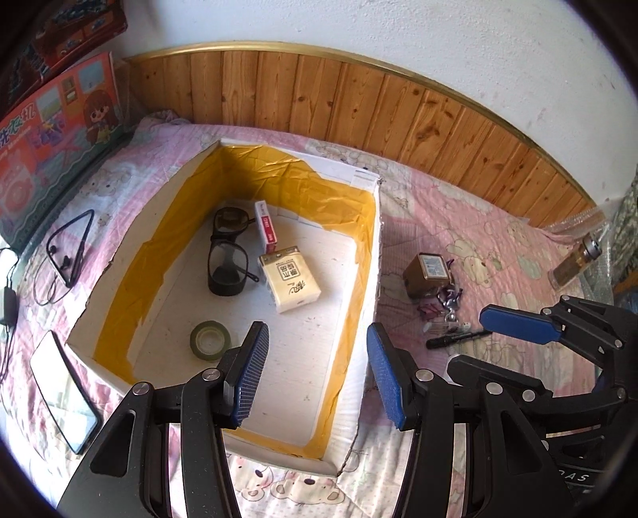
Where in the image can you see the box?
(361,255)

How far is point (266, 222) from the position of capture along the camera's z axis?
1.017 ft

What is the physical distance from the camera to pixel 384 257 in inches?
14.41

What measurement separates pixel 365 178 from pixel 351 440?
271mm

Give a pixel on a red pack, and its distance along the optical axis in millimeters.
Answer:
(268,227), 308 millimeters

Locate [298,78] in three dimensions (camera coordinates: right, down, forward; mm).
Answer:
(-36, -398, 419)

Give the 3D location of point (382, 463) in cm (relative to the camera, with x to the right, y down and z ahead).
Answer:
(7.4, 22.1, 19.9)

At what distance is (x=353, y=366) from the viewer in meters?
0.171

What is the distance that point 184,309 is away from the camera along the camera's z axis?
266 mm

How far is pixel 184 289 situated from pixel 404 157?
0.541 m

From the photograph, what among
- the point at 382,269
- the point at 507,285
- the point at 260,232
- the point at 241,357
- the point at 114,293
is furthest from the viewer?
the point at 507,285

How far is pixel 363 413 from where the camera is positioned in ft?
0.765

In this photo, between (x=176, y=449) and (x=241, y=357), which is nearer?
(x=241, y=357)

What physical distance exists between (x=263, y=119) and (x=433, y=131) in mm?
400

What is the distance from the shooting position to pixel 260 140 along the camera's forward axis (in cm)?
48.4

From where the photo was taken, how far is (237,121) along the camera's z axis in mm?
522

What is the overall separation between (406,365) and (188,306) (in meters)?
0.267

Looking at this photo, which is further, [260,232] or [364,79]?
[364,79]

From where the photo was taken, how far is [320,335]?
0.282m
